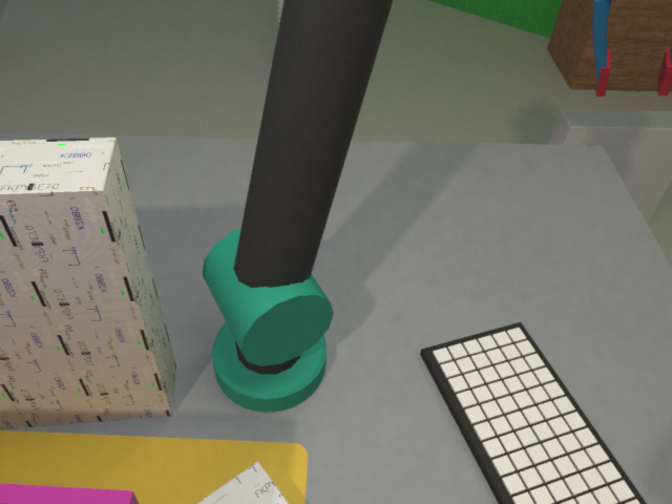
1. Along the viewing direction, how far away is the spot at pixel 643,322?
About 28.7 inches
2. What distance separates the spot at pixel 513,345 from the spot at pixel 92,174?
About 19.0 inches
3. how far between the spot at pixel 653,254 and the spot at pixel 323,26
About 25.0 inches
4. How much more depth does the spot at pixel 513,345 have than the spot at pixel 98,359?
About 5.7 inches
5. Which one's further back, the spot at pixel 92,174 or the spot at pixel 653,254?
The spot at pixel 653,254
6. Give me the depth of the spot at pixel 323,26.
About 15.0 inches
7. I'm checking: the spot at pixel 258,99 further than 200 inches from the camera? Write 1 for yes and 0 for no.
0
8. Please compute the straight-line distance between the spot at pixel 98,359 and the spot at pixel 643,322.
About 24.4 inches
